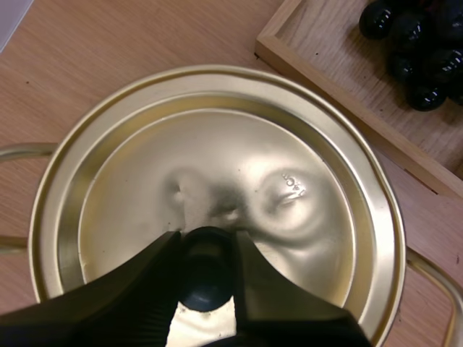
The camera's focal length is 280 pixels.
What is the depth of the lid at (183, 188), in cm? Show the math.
True span ≈ 15.8 cm
Endpoints: (46, 171), (400, 217)
Span in pixels = √((400 − 46)² + (217 − 171)²) = 357 px
Depth = focal length × true span / span in pixels = 280 × 15.8 / 357 = 12.4 cm
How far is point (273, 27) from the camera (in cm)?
16.6
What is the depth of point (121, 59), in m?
0.196
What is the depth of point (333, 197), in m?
0.125
